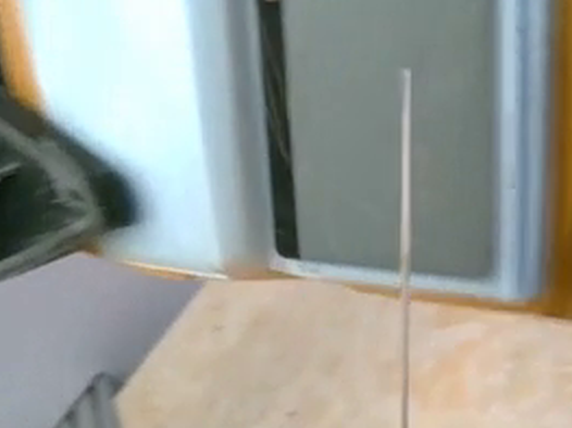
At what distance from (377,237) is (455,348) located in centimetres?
26.5

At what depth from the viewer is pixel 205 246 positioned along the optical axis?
0.754 feet

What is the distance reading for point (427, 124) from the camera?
198 millimetres

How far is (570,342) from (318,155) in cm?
22.6

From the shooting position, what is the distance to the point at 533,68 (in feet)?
0.604

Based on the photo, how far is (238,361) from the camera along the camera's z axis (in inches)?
25.72

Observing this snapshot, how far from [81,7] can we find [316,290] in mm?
408

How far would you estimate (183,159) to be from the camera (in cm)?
22.8

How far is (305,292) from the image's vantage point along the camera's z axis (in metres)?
0.634

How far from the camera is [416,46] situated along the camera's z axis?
0.642ft

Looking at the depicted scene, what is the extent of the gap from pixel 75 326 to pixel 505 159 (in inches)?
27.29

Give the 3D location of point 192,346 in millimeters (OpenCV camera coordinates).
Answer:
(-69, 103, 733)

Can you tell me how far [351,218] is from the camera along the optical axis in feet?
0.695

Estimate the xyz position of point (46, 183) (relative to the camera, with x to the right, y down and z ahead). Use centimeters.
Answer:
(-5.9, -0.7, 25.2)

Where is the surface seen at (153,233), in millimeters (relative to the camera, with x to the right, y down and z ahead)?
(-32, 5, 240)

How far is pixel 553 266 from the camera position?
0.196 m
